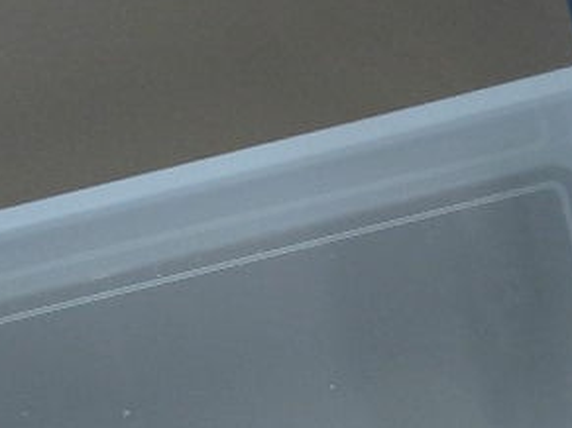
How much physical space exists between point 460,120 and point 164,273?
12.5 cm

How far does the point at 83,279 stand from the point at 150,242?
0.077 feet

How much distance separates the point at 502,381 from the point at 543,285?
3.2 centimetres

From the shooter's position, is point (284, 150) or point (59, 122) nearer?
point (284, 150)

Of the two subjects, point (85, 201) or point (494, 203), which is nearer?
point (85, 201)

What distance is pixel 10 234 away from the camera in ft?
0.617

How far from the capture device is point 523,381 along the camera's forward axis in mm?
276

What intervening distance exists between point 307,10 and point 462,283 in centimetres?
9.7

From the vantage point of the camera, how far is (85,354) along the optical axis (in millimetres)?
281

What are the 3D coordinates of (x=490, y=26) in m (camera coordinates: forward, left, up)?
(0.287, -0.064, 0.058)

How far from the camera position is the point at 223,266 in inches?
11.11

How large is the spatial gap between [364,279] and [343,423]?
45 mm

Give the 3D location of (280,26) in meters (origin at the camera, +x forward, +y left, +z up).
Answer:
(0.290, 0.002, 0.058)

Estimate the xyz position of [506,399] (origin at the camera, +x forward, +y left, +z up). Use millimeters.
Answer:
(276, -68, -57)

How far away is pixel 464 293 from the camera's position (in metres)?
0.279

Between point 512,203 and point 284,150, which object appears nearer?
point 284,150

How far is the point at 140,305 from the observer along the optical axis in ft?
0.925

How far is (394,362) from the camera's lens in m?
0.278

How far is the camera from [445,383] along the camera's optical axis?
0.908 feet

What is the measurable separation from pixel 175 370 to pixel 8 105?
97 mm

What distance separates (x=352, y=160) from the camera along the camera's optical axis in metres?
0.204
